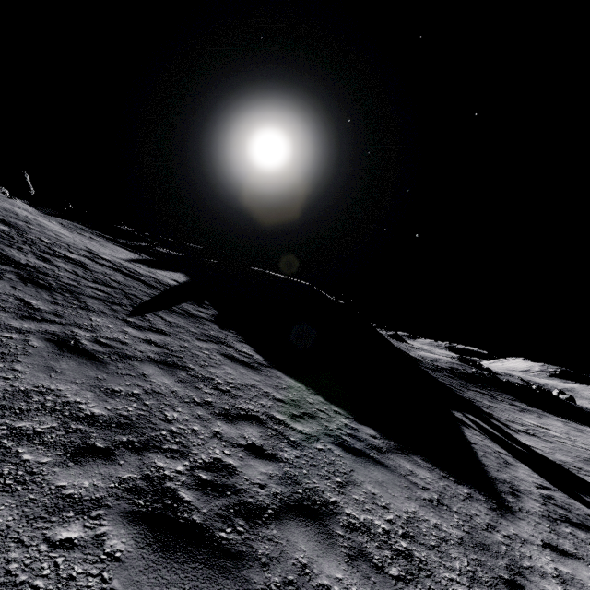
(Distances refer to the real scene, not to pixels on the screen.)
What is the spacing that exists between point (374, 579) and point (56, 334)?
657 cm

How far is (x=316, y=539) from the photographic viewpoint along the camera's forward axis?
3510 millimetres

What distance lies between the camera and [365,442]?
6773 millimetres

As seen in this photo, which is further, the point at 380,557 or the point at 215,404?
the point at 215,404

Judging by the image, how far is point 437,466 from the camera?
7133 millimetres

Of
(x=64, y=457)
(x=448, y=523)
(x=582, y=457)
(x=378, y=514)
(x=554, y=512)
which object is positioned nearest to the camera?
(x=64, y=457)

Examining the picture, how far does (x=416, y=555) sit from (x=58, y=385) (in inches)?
217

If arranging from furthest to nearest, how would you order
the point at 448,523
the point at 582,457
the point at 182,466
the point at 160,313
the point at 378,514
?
the point at 582,457, the point at 160,313, the point at 448,523, the point at 378,514, the point at 182,466

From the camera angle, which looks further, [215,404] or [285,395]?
[285,395]

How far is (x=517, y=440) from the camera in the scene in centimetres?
1385

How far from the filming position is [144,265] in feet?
64.9

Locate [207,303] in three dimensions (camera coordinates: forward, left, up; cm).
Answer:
(1565, 462, -46)

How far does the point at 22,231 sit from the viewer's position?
557 inches

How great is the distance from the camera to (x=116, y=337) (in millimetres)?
6781

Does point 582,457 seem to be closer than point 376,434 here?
No

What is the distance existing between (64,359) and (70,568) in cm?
366

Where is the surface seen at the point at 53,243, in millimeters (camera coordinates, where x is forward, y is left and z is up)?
(14305, 11734, 2481)

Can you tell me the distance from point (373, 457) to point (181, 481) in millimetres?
4209

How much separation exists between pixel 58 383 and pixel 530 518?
944 cm

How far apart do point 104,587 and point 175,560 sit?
568 mm

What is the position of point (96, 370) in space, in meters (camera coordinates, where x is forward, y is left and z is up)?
(5.14, 3.46, -1.31)

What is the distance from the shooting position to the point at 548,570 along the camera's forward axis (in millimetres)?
4750

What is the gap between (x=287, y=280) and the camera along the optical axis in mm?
30609
